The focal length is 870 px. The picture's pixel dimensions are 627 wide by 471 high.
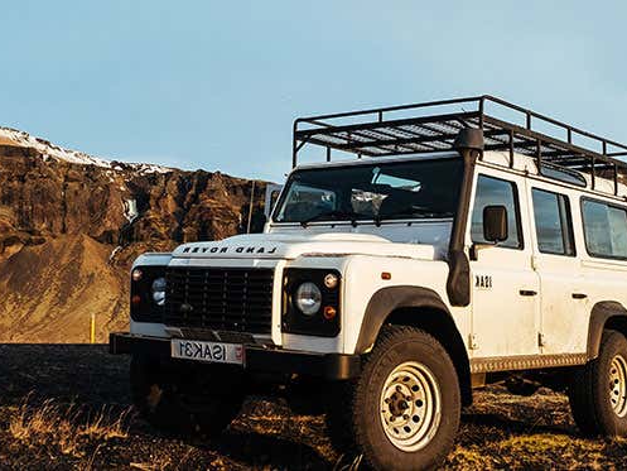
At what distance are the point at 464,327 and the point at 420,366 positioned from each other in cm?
70

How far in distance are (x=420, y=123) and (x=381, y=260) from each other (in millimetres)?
2478

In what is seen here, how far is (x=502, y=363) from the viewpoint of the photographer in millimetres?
7549

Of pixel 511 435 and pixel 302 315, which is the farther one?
pixel 511 435

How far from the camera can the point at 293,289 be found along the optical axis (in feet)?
20.2

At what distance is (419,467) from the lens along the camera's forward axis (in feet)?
20.9

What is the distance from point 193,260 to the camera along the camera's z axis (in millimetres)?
6654

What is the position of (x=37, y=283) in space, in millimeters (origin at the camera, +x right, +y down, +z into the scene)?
(-18095, 3169, 55250)

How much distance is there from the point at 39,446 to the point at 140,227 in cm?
5704

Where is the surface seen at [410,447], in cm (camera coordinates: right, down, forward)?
(68, 152, 643)

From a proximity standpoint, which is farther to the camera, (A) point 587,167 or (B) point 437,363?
(A) point 587,167

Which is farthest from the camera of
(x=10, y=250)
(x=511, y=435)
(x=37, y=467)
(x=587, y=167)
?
(x=10, y=250)

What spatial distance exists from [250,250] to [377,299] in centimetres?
101

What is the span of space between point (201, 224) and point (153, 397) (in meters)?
56.5

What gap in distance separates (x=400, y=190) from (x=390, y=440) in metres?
2.43

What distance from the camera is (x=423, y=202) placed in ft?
25.2

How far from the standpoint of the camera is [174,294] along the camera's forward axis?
665cm

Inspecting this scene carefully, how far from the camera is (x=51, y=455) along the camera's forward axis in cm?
643

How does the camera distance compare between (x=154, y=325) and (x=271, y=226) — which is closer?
(x=154, y=325)

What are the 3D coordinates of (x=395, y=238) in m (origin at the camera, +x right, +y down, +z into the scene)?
(0.67, 0.02, 7.56)

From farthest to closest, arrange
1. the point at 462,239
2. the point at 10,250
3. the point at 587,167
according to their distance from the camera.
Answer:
the point at 10,250, the point at 587,167, the point at 462,239

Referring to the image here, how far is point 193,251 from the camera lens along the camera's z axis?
6.79m

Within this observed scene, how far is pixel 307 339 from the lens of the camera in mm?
6042
